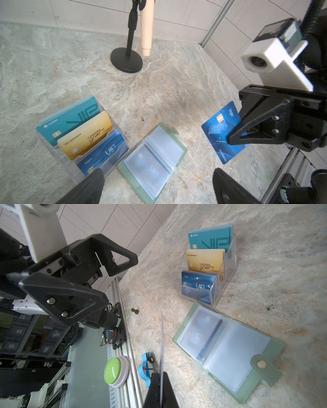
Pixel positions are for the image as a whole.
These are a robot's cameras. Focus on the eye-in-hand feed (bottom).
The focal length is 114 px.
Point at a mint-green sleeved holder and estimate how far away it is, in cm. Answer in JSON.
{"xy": [270, 375], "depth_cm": 14.9}
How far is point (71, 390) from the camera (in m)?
0.559
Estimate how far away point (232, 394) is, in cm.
17.7
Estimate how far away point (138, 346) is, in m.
0.361
